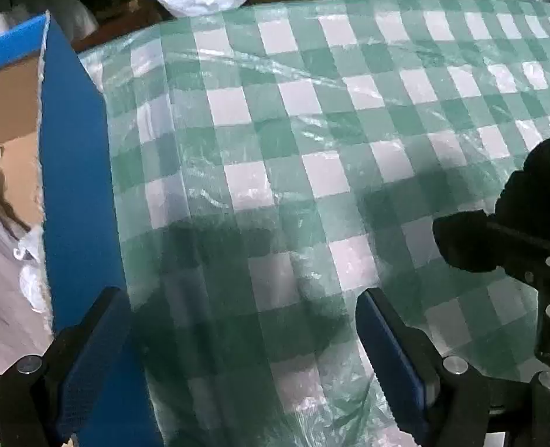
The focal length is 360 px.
how far apart the blue box at (x=79, y=176) and the spot at (x=101, y=188)
around 1.5 inches
how far apart the spot at (x=516, y=259) and the spot at (x=186, y=55)
around 10.8 inches
how far apart the spot at (x=206, y=238) and the spot at (x=148, y=84)
around 5.5 inches
how far apart the spot at (x=381, y=398) and the spot at (x=217, y=273)
around 5.3 inches
